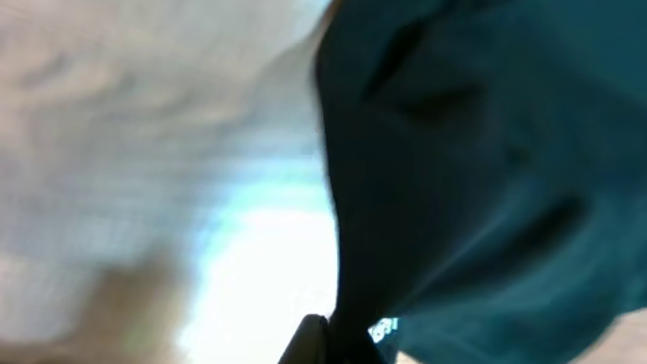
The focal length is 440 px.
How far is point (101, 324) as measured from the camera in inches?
10.61

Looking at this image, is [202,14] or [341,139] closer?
[202,14]

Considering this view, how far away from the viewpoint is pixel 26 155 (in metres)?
0.227

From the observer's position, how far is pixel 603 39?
8.86 inches

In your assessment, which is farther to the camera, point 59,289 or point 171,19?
point 59,289

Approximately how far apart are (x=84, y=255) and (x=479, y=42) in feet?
0.805

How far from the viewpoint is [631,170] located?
0.813 ft

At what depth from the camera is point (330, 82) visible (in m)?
0.223

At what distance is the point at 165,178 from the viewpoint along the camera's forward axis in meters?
0.237

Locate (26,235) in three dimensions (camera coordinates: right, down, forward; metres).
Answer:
(-0.163, 0.029, 0.244)

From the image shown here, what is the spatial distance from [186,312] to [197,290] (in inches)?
0.69

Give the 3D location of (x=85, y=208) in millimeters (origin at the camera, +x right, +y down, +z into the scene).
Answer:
(-129, 14, 240)

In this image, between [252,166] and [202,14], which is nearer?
[202,14]

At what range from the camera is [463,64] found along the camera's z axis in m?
0.225

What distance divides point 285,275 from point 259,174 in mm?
67

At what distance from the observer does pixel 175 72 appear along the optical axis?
0.216 m

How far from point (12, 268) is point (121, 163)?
0.094m
